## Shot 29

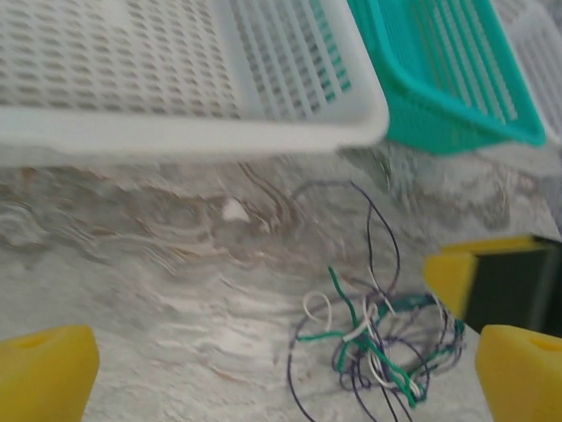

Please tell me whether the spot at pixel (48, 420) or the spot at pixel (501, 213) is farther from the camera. The spot at pixel (501, 213)
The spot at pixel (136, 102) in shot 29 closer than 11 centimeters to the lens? No
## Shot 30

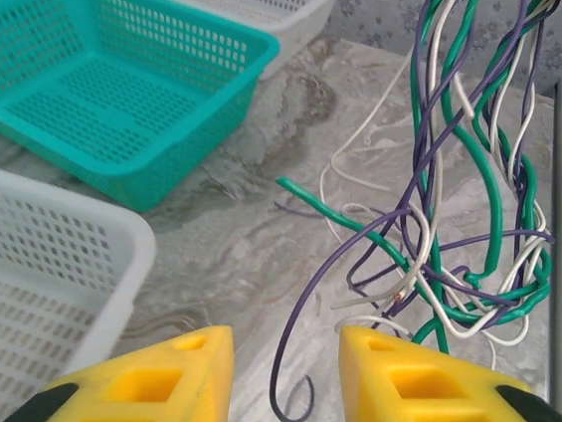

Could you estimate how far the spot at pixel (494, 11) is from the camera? Around 59.0 centimeters
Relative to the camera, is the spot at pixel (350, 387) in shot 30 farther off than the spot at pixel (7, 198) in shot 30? No
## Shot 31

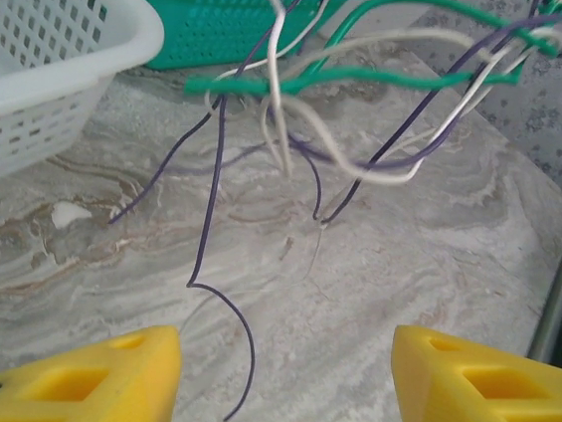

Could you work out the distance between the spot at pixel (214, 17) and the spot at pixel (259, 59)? Around 11.5 centimeters
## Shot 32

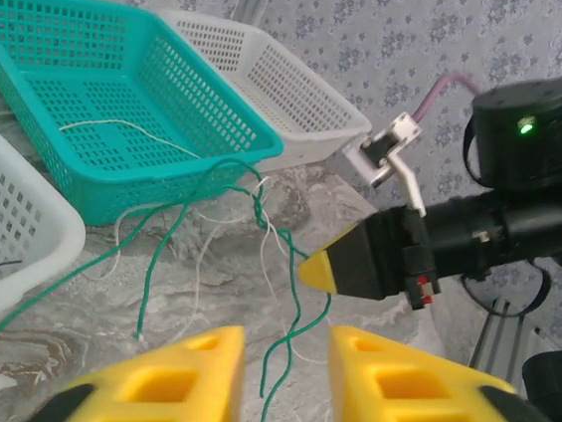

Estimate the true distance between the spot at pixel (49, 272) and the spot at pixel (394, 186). Around 62.5 centimeters
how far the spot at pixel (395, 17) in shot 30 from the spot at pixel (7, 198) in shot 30 Around 63.4 centimeters
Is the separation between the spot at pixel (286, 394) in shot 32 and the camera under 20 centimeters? No
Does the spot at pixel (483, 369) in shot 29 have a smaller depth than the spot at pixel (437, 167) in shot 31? Yes
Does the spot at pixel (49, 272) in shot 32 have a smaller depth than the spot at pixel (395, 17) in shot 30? Yes
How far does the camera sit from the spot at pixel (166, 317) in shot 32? Around 36.7 centimeters
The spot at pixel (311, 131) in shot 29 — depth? Around 20.7 centimeters
